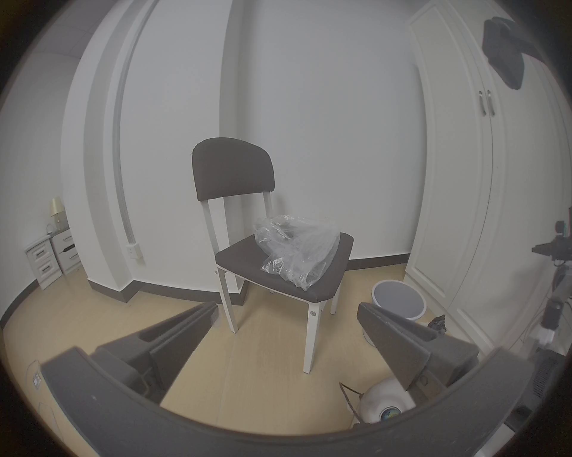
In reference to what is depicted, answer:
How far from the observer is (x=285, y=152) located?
801mm

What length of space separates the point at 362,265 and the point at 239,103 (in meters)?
1.341

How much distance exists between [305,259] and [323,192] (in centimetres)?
62.9

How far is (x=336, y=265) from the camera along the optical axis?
377mm

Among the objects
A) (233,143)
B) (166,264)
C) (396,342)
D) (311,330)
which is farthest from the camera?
(166,264)

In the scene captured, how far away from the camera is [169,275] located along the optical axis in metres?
0.739

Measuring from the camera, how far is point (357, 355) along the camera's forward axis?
482 mm

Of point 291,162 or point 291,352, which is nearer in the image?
point 291,352

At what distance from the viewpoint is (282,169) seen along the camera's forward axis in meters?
0.832

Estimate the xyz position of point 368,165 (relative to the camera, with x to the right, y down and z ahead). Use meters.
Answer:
(0.503, -0.392, 0.831)

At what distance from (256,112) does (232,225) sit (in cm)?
63.8

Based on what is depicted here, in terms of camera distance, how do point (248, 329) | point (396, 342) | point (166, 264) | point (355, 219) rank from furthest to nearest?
1. point (355, 219)
2. point (166, 264)
3. point (248, 329)
4. point (396, 342)

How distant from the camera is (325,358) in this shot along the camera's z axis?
1.612 feet

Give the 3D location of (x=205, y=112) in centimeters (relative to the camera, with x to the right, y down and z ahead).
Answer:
(-32.2, -47.2, 48.0)

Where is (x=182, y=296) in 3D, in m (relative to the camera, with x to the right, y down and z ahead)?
(-0.628, 0.408, 0.774)

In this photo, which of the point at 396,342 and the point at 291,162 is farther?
the point at 291,162

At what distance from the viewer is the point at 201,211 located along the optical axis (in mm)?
428

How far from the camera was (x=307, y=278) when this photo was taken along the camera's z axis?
301 mm

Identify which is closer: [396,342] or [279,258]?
[396,342]

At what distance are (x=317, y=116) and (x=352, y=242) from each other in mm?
712

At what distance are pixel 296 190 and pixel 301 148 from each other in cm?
24.6

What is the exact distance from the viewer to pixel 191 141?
518 mm

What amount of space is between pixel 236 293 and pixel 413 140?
4.829 ft
